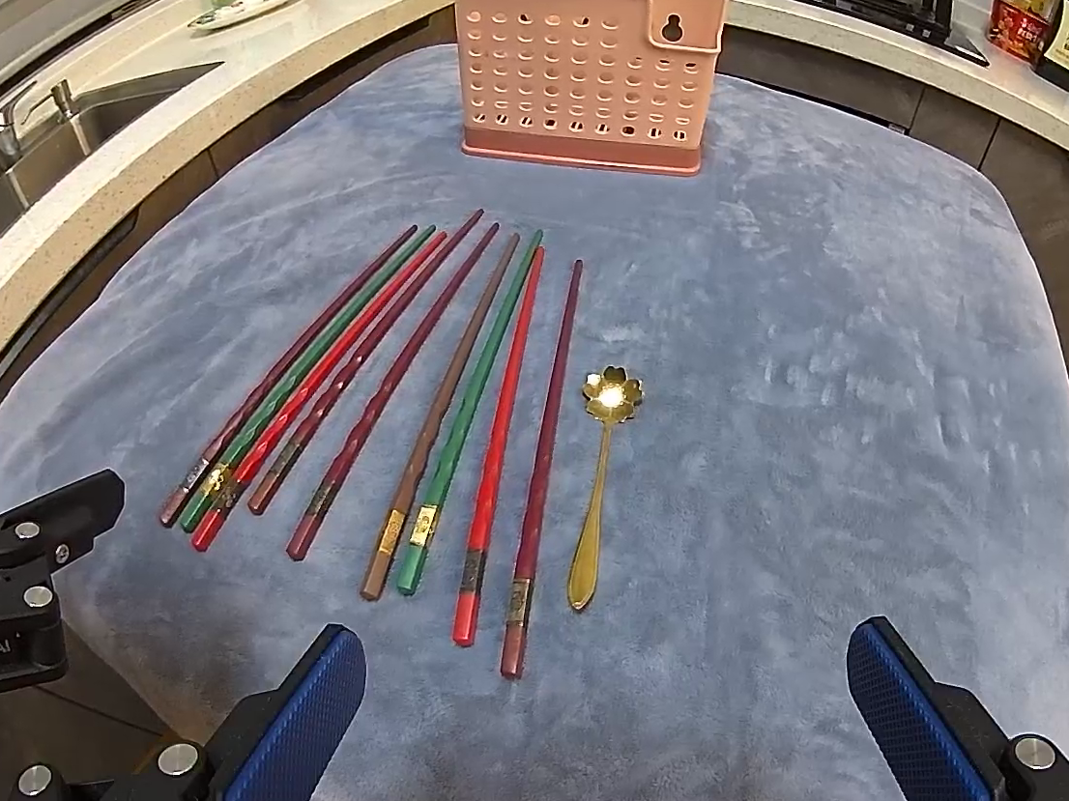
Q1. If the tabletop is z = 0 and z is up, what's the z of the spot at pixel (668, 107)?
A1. 5.5 centimetres.

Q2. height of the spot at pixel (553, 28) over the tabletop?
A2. 11.0 centimetres.

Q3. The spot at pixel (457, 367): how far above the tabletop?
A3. 0.0 centimetres.

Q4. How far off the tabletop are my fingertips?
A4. 10.3 centimetres.

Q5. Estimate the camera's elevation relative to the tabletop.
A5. 23.2 centimetres.

